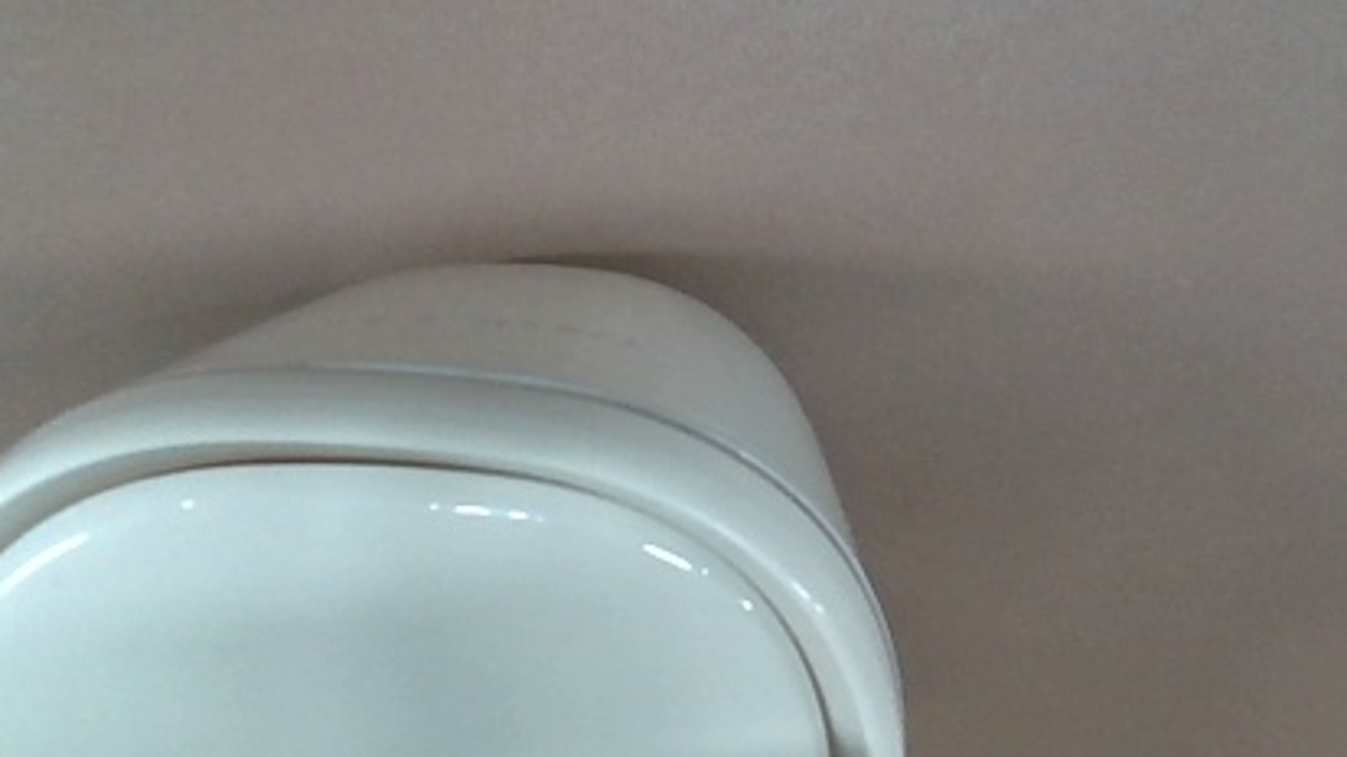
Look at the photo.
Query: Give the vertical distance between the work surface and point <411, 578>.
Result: 13.8 centimeters
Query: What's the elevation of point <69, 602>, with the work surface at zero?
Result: 13.6 centimeters
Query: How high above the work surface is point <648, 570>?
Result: 13.8 centimeters
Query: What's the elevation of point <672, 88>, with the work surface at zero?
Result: 0.0 centimeters
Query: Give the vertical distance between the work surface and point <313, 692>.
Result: 13.8 centimeters
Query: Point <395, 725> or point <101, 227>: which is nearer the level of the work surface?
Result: point <101, 227>
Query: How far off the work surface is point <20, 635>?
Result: 13.6 centimeters
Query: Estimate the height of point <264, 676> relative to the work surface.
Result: 13.7 centimeters
